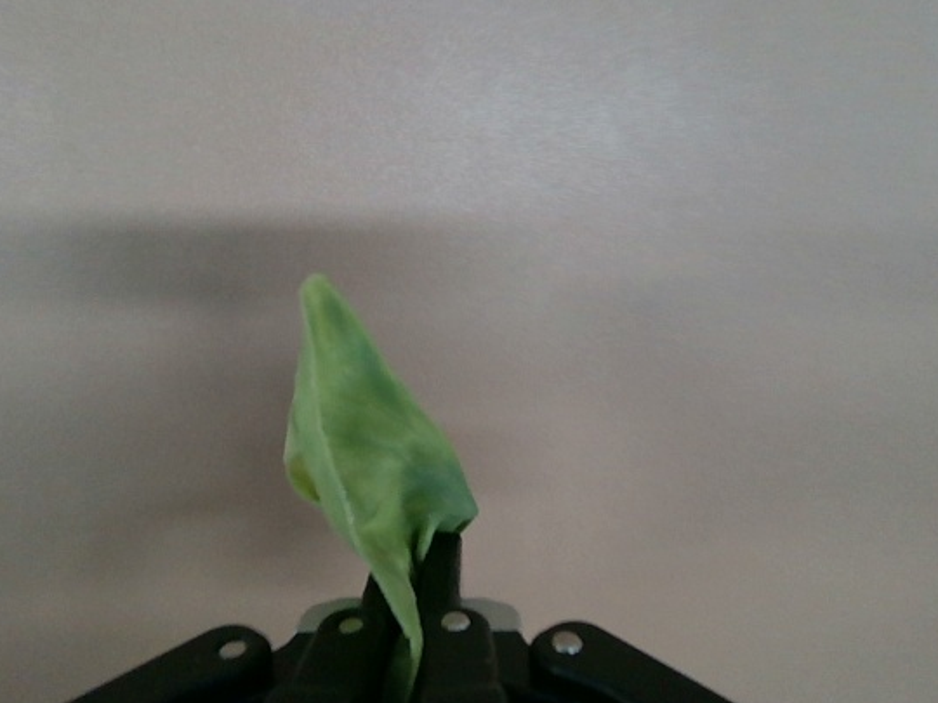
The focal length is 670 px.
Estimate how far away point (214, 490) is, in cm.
26.2
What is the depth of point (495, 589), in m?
0.277
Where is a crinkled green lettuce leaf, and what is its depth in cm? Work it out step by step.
Position in the image: (365, 457)
Opposite edges: (321, 505), (447, 440)
Size in the image = √((447 − 321)² + (505 − 440)²) = 142 px
Real size ≈ 3.1 cm
Depth = focal length × real size ÷ size in the image = 670 × 3.1 ÷ 142 = 14.6 cm
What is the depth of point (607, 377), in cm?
26.3
